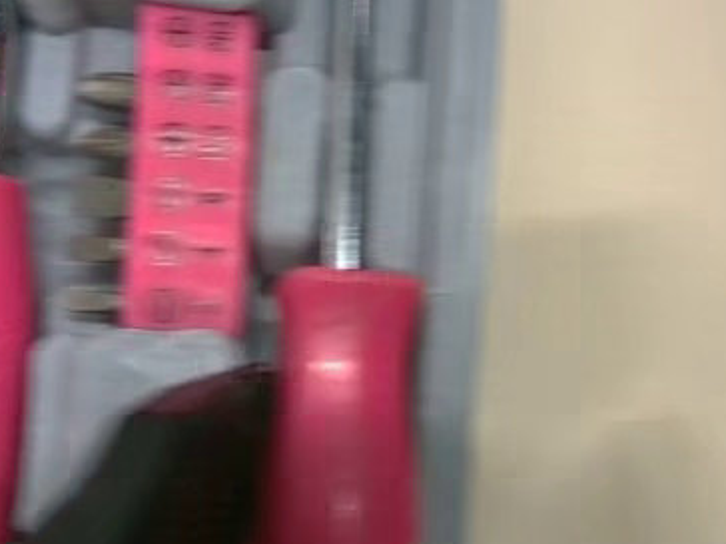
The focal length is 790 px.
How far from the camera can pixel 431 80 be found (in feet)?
0.377

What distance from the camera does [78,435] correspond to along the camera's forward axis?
0.100m

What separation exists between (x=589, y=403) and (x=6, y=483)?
0.282ft

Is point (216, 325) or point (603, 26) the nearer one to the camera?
point (216, 325)

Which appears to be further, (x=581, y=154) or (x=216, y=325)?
(x=581, y=154)

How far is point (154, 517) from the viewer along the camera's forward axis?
6.5cm

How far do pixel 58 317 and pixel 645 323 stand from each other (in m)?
0.092

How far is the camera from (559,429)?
126mm

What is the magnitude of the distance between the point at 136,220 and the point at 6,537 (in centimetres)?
4.3

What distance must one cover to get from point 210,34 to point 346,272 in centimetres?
3.9

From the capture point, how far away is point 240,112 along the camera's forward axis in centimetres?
11.1

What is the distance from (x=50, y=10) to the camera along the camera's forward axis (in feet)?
0.383

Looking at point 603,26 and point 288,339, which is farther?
point 603,26

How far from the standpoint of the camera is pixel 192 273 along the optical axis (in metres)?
0.106

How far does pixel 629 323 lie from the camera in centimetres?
13.0

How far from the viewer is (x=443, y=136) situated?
111 mm

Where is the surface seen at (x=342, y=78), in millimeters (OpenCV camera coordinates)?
(-3, -28, 118)

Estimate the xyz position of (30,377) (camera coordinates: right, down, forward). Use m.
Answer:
(-0.042, 0.014, 0.105)

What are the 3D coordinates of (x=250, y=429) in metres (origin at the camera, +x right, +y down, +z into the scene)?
(-0.012, 0.017, 0.088)

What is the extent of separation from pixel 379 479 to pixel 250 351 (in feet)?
0.089

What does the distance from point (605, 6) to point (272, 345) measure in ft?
0.287
